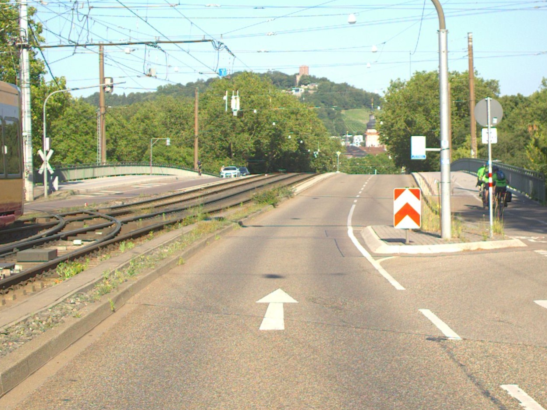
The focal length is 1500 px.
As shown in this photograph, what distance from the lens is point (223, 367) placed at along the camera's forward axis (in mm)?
11698

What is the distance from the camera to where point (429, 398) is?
10.1 meters

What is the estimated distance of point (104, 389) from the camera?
10.4 meters

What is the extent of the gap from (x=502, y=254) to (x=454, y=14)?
553 centimetres

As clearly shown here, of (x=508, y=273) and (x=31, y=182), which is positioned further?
(x=31, y=182)

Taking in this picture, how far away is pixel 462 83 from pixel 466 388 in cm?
2039

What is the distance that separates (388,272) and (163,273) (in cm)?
405

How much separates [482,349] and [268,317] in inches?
124

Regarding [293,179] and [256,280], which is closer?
[256,280]

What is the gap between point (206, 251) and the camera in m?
27.7

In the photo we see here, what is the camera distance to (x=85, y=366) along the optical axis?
38.3 ft

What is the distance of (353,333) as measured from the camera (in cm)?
1416

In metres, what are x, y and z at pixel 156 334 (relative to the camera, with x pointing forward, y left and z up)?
(13.92, 1.08, -1.19)

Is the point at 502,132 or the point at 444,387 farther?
the point at 502,132

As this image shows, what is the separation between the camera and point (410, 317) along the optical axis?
615 inches

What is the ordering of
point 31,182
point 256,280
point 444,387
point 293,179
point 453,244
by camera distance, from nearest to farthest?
point 444,387, point 256,280, point 453,244, point 31,182, point 293,179

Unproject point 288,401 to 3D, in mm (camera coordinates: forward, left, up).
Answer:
(10002, -101, -1298)

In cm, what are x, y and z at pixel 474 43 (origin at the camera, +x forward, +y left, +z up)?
(2823, -379, 303)

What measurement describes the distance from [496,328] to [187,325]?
305 cm

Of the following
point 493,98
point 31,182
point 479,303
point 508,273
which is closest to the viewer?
point 479,303

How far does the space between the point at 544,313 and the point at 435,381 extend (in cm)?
537

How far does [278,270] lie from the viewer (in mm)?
22868

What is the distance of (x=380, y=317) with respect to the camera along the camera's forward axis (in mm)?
15599
